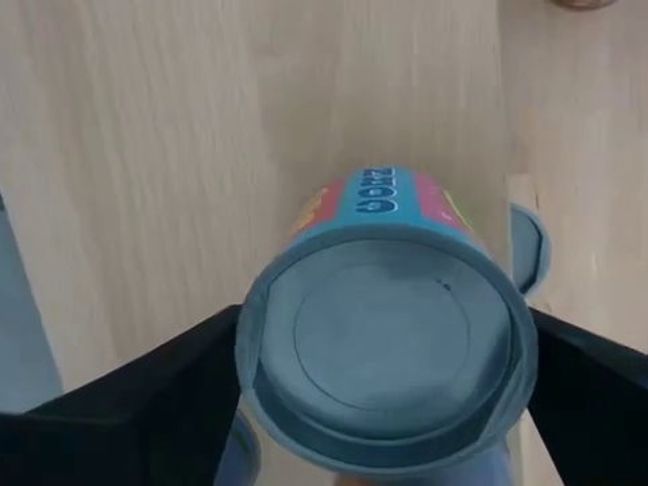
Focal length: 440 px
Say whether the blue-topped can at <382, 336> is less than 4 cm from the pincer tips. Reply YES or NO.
YES.
